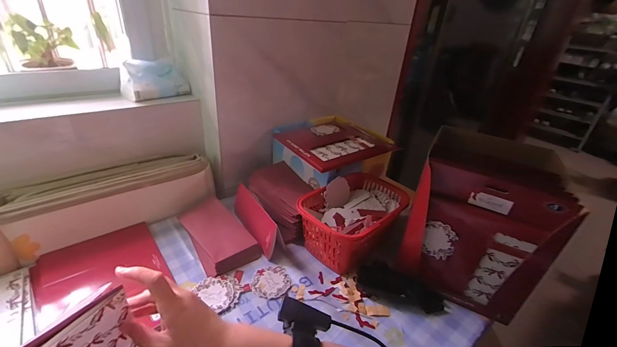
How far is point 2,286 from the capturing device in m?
0.471

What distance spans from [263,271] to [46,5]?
3.046ft

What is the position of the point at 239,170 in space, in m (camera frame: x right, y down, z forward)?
(-0.178, -0.007, 0.750)

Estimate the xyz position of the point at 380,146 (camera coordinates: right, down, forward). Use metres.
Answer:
(0.162, -0.062, 0.661)

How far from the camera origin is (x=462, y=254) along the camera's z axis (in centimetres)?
53.0

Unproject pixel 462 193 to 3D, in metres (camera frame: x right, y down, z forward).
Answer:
(0.236, 0.030, 0.449)

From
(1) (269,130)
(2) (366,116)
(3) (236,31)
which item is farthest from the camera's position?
(2) (366,116)

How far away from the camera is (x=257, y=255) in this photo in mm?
574

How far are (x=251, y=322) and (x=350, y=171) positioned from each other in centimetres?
38.3

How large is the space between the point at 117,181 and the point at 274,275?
365mm

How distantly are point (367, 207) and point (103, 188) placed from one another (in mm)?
523

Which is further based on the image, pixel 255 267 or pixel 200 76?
pixel 200 76

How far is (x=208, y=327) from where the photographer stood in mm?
312

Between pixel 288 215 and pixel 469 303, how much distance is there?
36.2 centimetres

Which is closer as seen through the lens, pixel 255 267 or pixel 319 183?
pixel 255 267

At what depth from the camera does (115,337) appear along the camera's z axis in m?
0.307

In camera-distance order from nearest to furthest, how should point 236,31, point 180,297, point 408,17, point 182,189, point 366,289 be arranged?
point 180,297, point 366,289, point 236,31, point 182,189, point 408,17

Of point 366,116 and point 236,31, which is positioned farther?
point 366,116

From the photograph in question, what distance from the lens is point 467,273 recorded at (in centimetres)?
53.3

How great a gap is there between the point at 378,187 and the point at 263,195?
0.261 metres

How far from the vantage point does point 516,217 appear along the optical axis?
16.79 inches

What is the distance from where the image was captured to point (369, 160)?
0.742m

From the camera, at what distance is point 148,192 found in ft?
2.114
